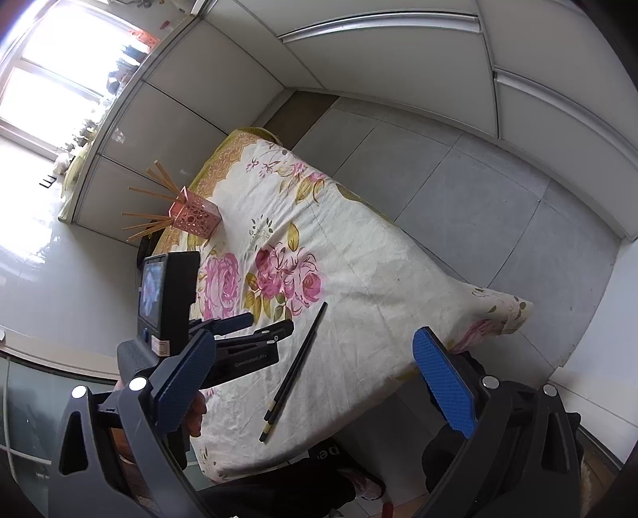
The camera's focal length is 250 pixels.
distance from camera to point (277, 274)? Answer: 378 mm
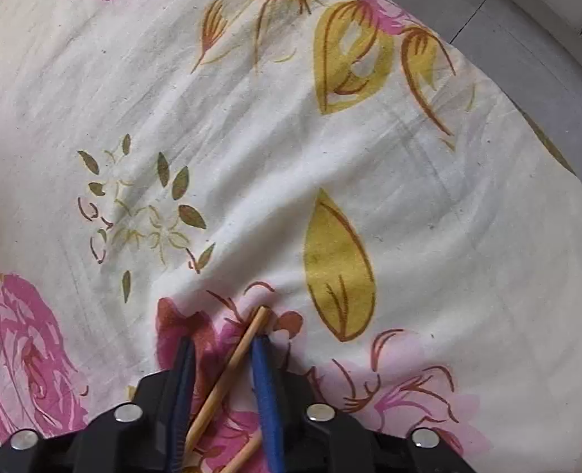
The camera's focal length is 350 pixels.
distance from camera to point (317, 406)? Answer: 80 mm
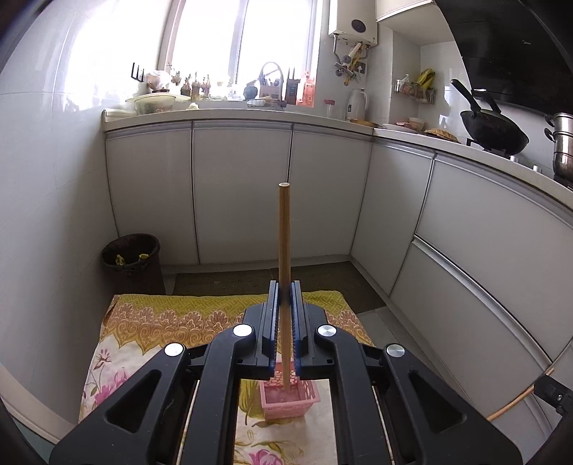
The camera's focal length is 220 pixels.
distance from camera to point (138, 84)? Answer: 815 mm
